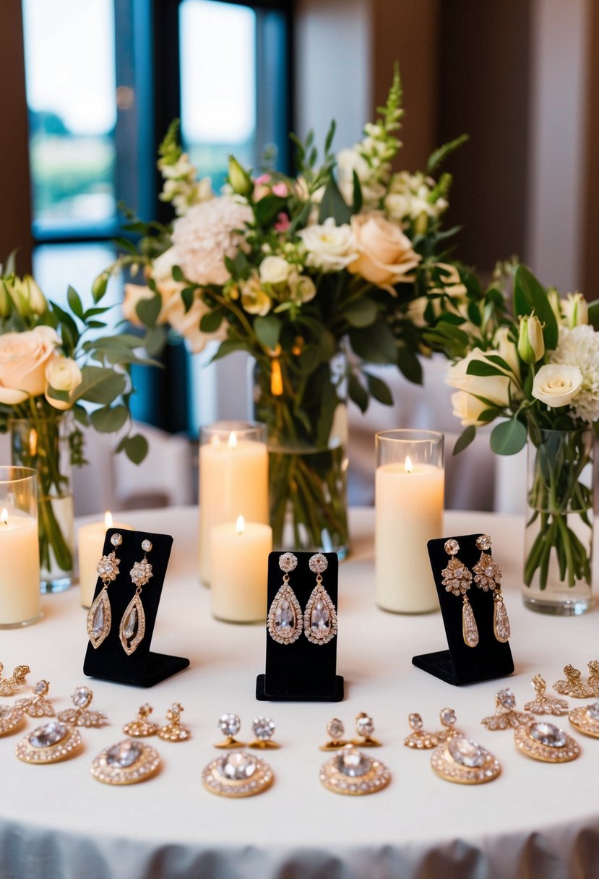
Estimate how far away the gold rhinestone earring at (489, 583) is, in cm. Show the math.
Endpoints: (476, 541), (508, 641)
Physical span ≈ 11.3 cm
Span in the image = √((508 - 476)² + (641 - 541)²) = 105 px
Focal length ≈ 980 px
Depth = focal length · physical span / span in the image = 980 · 11.3 / 105 = 105.5 cm
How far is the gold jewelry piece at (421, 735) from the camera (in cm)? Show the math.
Endpoints: (417, 712), (417, 749)
Physical span ≈ 3.4 cm
Span in the image = 749 - 712 = 37 px
Depth = focal length · physical span / span in the image = 980 · 3.4 / 37 = 90.1 cm
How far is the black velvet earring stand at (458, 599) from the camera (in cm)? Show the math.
Endpoints: (463, 535), (463, 685)
Physical span ≈ 16.1 cm
Span in the image = 685 - 535 = 150 px
Depth = focal length · physical span / span in the image = 980 · 16.1 / 150 = 105.2 cm
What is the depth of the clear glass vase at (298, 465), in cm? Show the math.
Endpoints: (289, 358), (291, 548)
Physical span ≈ 28.4 cm
Span in the image = √((291 - 289)² + (548 - 358)²) = 190 px
Depth = focal length · physical span / span in the image = 980 · 28.4 / 190 = 146.5 cm
